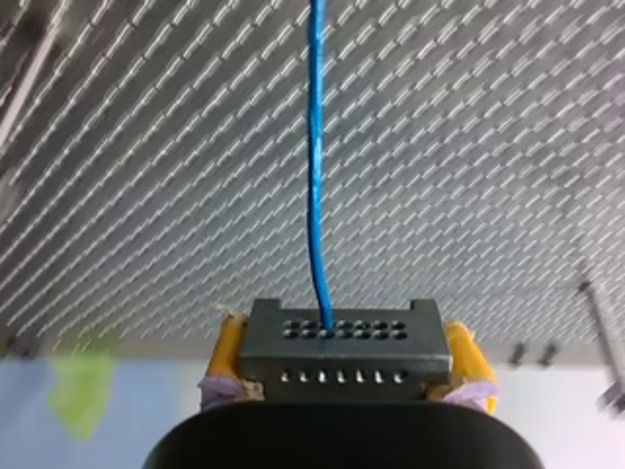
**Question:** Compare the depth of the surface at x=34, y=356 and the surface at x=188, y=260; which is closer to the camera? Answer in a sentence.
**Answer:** Weighing the surface at x=34, y=356 against the surface at x=188, y=260 for camera distance, the nearer is the surface at x=188, y=260.

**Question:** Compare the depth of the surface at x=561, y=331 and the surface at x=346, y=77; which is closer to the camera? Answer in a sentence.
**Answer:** Weighing the surface at x=561, y=331 against the surface at x=346, y=77 for camera distance, the nearer is the surface at x=346, y=77.

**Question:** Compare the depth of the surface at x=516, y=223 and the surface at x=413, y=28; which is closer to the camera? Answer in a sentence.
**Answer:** Weighing the surface at x=516, y=223 against the surface at x=413, y=28 for camera distance, the nearer is the surface at x=413, y=28.

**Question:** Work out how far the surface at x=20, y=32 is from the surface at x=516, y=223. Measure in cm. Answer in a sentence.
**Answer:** The surface at x=516, y=223 lies at a distance from the surface at x=20, y=32 of about 31.9 cm.

